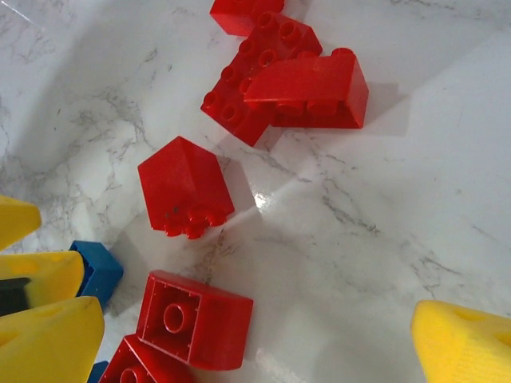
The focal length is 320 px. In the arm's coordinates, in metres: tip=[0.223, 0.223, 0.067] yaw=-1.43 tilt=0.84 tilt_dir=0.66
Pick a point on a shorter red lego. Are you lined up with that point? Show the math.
Shorter red lego: pixel (314, 92)
Spot straight below the gripper: (316, 304)
Error right in the image ≈ 0.015 m
Error up in the image ≈ 0.084 m
Image right, in the arm's axes = (cos(yaw), sin(yaw)) = (cos(-1.43), sin(-1.43)) = (0.140, -0.990)
Image up, in the arm's axes = (-sin(yaw), cos(yaw)) = (0.990, 0.140)
Move = error right × image right + error up × image up = 0.015 × (0.140, -0.990) + 0.084 × (0.990, 0.140) = (0.085, -0.003) m
New position = tip + move = (0.223, 0.223) + (0.085, -0.003) = (0.308, 0.220) m
Distance to move = √(0.085² + (-0.003)²) = 0.085 m
Lined up (within 0.02 m)? 0.085 ≥ 0.02, so no
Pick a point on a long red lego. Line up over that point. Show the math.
Long red lego: pixel (279, 37)
Spot straight below the gripper: (316, 304)
Error right in the image ≈ -0.004 m
Error up in the image ≈ 0.127 m
Image right, in the arm's axes = (cos(yaw), sin(yaw)) = (cos(-1.43), sin(-1.43)) = (0.140, -0.990)
Image up, in the arm's axes = (-sin(yaw), cos(yaw)) = (0.990, 0.140)
Move = error right × image right + error up × image up = -0.004 × (0.140, -0.990) + 0.127 × (0.990, 0.140) = (0.125, 0.022) m
New position = tip + move = (0.223, 0.223) + (0.125, 0.022) = (0.348, 0.245) m
Distance to move = √(0.125² + 0.022²) = 0.127 m
Lined up to begin with (within 0.02 m)? 0.127 ≥ 0.02, so no
